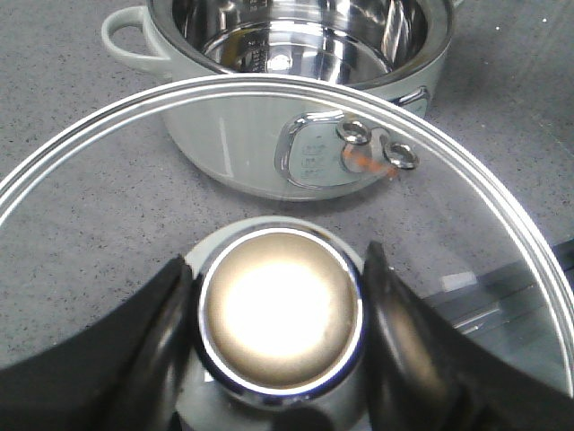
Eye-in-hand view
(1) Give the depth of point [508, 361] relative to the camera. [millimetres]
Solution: 315 millimetres.
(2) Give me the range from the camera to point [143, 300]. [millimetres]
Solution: 93 millimetres.
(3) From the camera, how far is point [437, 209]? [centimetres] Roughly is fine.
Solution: 40 centimetres.
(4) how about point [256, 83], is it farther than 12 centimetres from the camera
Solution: Yes.
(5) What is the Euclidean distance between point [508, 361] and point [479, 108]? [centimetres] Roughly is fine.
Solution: 28 centimetres.
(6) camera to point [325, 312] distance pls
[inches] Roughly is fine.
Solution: 4 inches.
